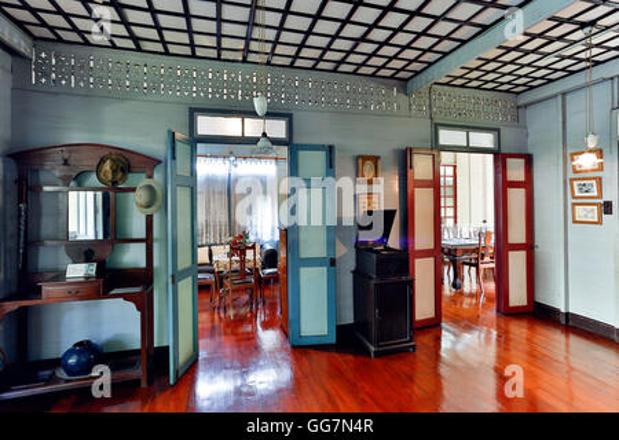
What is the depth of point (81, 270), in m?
3.107
